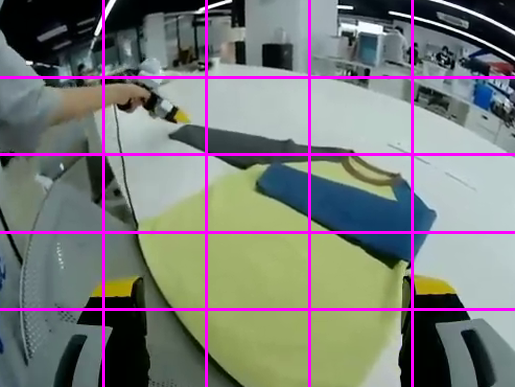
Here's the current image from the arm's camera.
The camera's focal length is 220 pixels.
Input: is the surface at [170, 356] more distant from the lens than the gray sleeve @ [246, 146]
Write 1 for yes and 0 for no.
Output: 0
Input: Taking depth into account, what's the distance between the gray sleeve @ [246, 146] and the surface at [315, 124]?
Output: About 9.0 inches apart.
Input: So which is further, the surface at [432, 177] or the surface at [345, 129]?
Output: The surface at [345, 129] is further away.
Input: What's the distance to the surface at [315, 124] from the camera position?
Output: Roughly 23.5 inches.
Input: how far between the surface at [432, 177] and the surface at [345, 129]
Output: Approximately 11.0 inches.
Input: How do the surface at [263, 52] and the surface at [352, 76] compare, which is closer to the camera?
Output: The surface at [263, 52], by the look of it.
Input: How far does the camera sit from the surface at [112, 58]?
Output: 159.3 inches from the camera.
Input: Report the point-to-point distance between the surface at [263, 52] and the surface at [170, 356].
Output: My estimate is 120.5 inches.
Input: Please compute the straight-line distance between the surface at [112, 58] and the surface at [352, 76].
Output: It comes to 233.4 inches.
